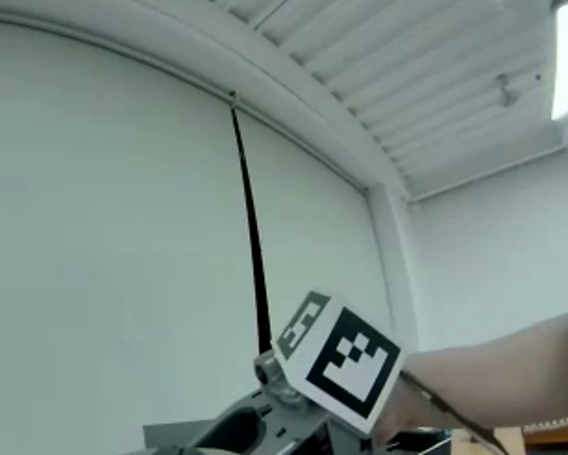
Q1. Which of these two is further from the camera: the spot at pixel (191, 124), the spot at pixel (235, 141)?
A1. The spot at pixel (235, 141) is farther.

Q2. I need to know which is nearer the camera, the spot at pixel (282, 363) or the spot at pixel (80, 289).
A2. The spot at pixel (282, 363) is closer to the camera.

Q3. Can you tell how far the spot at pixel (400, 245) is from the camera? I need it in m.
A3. The depth is 2.71 meters.

